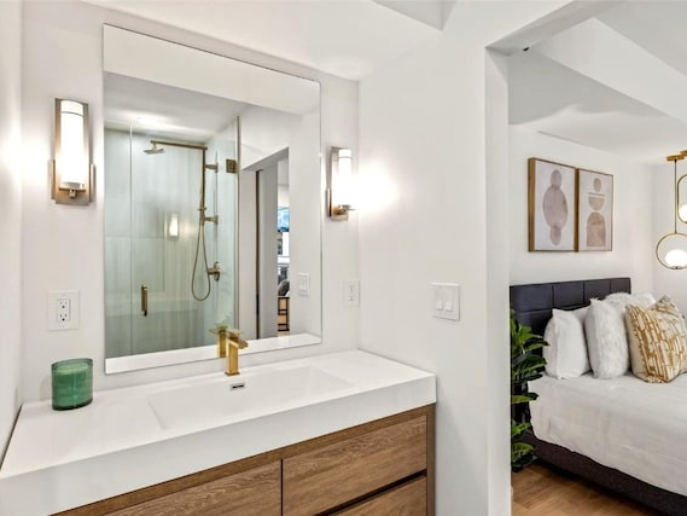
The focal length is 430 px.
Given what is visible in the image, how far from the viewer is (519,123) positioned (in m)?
2.84

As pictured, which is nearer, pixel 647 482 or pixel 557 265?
pixel 647 482

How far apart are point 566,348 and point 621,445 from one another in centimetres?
62

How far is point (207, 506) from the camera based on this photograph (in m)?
1.07

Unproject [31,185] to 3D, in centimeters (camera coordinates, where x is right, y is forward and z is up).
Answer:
(-91, 129, 21)

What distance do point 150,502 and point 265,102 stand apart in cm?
143

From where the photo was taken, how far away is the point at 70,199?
1.34 meters

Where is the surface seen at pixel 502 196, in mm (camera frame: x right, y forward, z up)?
(527, 1398, 203)

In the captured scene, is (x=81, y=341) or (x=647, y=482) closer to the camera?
(x=81, y=341)

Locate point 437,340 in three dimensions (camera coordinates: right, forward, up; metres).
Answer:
(0.35, 1.56, -0.30)

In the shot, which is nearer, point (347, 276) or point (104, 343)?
point (104, 343)

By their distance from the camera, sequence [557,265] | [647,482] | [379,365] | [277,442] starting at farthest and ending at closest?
[557,265]
[647,482]
[379,365]
[277,442]

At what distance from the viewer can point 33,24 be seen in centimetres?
131

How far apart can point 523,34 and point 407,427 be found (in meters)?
1.31

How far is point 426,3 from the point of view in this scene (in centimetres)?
147

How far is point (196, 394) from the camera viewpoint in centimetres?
144

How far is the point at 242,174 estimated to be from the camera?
5.63 ft

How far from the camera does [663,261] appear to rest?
4.05 meters

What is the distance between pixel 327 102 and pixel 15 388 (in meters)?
1.49

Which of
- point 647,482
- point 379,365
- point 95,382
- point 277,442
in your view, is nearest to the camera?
point 277,442

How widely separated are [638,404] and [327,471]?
72.0 inches

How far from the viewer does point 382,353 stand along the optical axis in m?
1.82

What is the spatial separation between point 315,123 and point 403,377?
3.69ft
